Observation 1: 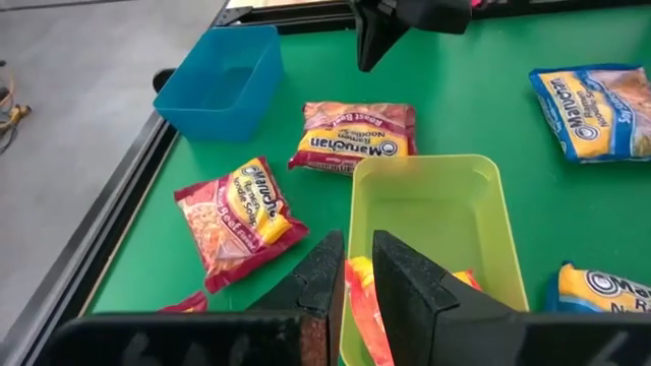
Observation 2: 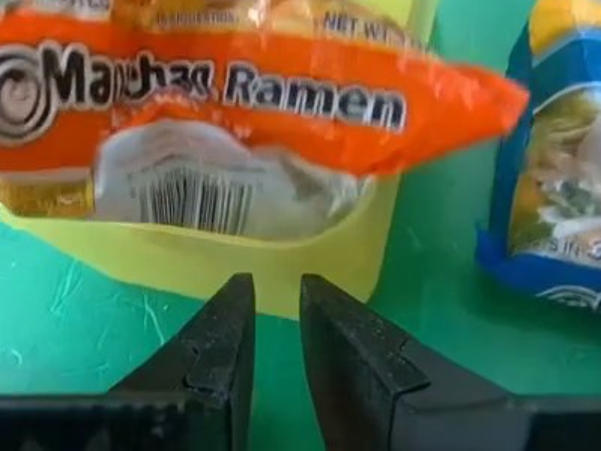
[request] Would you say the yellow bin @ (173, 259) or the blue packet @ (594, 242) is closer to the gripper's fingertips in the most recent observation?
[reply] the yellow bin
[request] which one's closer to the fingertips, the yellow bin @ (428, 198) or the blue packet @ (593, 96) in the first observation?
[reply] the yellow bin
